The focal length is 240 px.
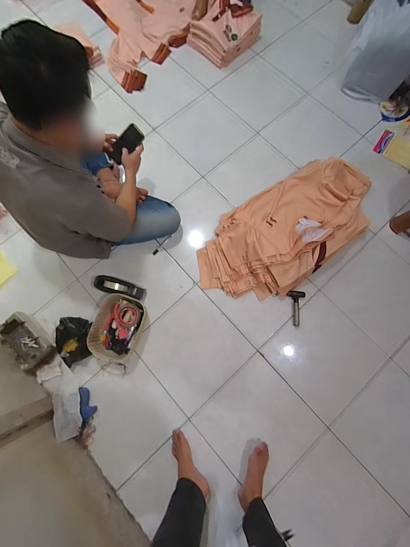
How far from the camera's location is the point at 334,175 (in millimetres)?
1030

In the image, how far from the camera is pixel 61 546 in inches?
25.32

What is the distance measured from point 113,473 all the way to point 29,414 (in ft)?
1.290

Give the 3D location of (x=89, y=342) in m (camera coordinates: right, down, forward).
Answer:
(-0.457, 0.271, 0.939)

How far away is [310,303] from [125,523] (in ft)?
3.536

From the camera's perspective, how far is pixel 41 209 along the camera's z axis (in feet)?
2.327

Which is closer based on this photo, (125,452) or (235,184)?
(125,452)

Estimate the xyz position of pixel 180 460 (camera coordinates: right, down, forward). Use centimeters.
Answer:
(-9.0, 68.3, 86.7)

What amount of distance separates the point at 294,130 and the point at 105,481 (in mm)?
1826

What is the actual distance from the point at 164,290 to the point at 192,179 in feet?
1.890

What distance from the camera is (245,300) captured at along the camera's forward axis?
1.047 meters

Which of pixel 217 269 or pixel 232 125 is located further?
pixel 232 125

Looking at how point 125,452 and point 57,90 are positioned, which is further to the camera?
point 125,452

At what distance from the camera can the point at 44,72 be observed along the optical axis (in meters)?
0.495

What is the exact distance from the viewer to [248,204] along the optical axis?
3.579 ft

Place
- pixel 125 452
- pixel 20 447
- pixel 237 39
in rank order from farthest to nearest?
1. pixel 237 39
2. pixel 125 452
3. pixel 20 447

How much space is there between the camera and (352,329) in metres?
1.035

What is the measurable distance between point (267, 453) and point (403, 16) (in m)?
1.823

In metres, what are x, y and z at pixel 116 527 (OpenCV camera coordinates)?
(-0.295, 0.846, 0.793)

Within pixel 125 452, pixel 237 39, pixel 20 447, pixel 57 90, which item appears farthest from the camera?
pixel 237 39

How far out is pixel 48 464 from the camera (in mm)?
766

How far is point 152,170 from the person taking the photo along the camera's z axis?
1212mm

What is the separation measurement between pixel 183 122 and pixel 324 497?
5.753 ft
